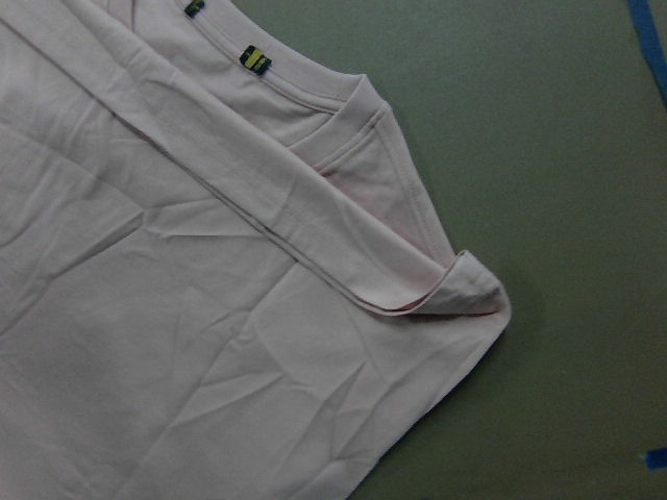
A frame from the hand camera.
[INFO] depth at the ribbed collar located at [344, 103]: 27.3 cm
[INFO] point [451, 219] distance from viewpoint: 26.6 cm
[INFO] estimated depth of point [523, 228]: 26.1 cm
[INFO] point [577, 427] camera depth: 25.7 cm
